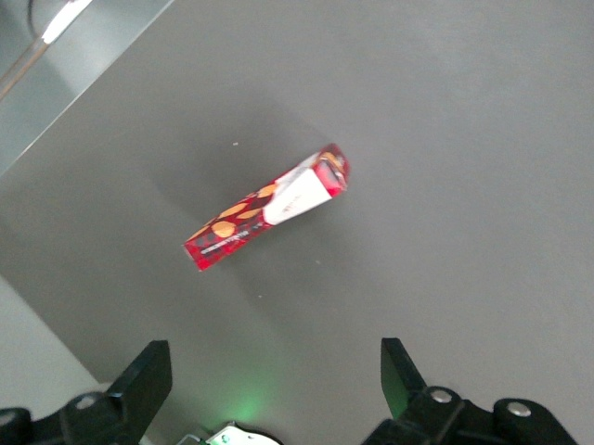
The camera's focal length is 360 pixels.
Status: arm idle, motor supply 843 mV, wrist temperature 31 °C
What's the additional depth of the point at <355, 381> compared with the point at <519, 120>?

6.6 inches

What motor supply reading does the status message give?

The motor supply reading is 843 mV.

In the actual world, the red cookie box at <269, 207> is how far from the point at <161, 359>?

10.7 inches

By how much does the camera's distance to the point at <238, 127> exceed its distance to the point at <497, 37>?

3.4 inches

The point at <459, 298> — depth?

20.0 inches

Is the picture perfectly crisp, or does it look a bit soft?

A bit soft and blurry

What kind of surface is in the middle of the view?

A plain, smooth grey surface

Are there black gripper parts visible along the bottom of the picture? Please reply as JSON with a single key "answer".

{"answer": "yes"}

